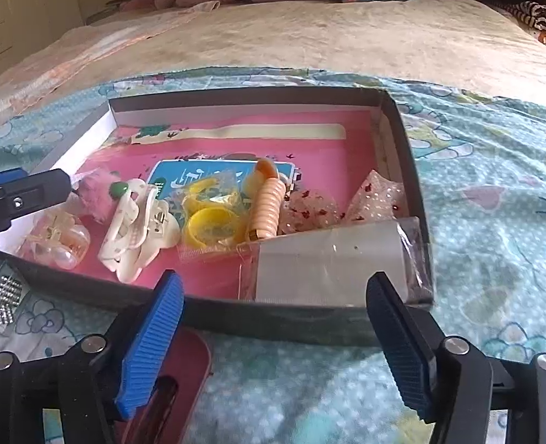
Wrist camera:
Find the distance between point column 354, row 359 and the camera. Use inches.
around 5.8in
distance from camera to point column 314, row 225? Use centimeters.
around 18.9cm
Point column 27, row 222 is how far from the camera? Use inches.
around 9.2in
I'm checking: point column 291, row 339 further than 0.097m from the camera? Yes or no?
yes
